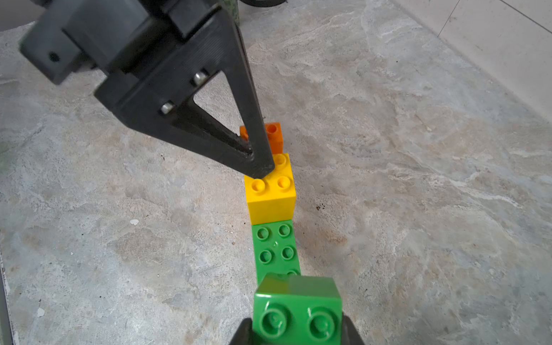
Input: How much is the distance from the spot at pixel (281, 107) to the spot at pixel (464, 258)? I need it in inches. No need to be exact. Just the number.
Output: 12
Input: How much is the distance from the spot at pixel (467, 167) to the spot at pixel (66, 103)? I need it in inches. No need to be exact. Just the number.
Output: 23
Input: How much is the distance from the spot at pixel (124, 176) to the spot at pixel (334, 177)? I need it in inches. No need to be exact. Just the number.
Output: 11
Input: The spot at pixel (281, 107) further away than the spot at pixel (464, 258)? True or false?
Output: True.
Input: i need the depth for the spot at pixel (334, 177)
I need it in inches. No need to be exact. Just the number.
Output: 13
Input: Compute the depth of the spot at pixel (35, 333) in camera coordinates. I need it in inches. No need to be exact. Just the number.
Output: 9
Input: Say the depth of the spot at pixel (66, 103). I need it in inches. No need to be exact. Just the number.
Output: 15
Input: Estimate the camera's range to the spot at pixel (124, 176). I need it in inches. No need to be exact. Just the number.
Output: 13
